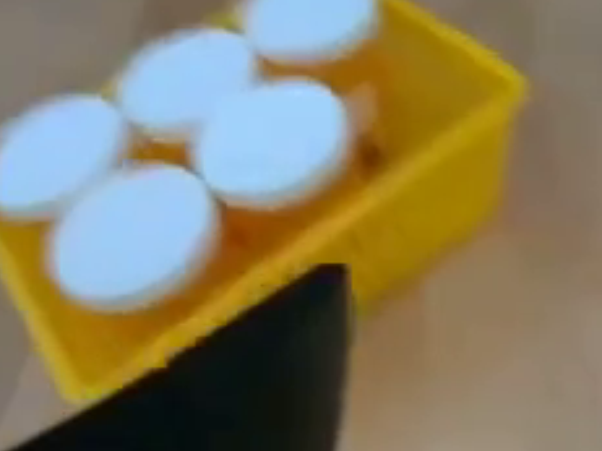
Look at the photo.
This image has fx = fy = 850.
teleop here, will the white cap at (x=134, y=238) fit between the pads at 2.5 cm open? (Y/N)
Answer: N
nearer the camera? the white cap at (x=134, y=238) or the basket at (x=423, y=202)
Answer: The white cap is nearer the lens.
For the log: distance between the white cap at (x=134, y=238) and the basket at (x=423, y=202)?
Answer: That's roughly 8.1 cm.
